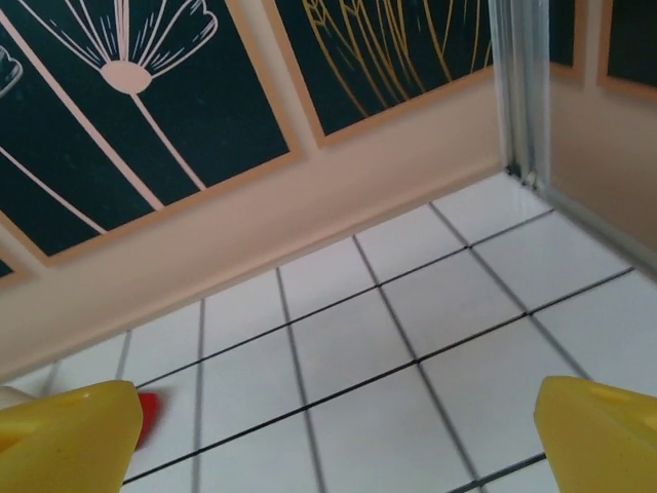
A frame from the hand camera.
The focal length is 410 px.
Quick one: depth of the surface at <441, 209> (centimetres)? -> Around 47.3 centimetres.
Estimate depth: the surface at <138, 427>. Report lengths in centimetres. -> Around 9.5 centimetres.
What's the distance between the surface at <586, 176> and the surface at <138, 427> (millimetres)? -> Around 479 millimetres.
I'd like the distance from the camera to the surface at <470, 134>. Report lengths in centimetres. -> Around 49.5 centimetres.
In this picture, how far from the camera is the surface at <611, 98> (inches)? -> Around 14.4 inches.
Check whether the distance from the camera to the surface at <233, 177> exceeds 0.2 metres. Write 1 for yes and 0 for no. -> 1
